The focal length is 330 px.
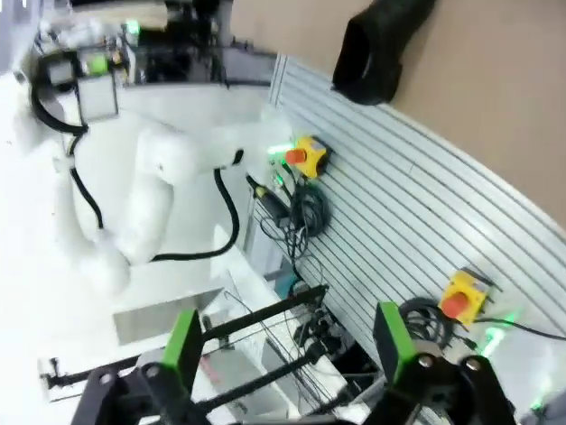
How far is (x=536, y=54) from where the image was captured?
27.3 cm

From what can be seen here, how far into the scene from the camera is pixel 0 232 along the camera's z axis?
100.2 centimetres

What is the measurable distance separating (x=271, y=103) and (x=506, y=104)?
2.393 ft

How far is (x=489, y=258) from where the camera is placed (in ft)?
1.671

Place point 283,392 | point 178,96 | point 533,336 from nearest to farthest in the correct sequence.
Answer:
1. point 533,336
2. point 283,392
3. point 178,96

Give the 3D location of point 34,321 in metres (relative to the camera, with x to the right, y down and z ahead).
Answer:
(-1.248, 0.540, 1.242)

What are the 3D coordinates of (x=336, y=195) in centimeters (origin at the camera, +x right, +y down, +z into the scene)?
(13.4, -4.3, 81.7)

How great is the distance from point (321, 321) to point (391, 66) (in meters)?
0.739

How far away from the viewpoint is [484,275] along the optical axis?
521 mm

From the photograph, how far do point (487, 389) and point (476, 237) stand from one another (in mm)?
530

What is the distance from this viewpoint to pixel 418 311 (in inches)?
25.12

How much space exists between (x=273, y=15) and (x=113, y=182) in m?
0.811

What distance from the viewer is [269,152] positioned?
0.853 meters

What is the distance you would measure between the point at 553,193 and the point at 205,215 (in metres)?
1.686

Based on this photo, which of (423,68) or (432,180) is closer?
(423,68)

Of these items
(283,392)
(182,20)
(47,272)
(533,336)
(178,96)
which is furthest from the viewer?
(182,20)

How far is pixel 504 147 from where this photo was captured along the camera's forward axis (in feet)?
1.135

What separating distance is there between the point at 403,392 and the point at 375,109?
658 mm

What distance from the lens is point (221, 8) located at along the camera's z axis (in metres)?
2.606

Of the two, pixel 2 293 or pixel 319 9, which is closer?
pixel 319 9

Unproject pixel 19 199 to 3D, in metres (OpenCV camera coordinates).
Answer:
(-1.053, -0.058, 1.008)

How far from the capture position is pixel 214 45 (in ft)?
8.399

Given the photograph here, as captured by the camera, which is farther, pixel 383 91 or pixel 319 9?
pixel 319 9
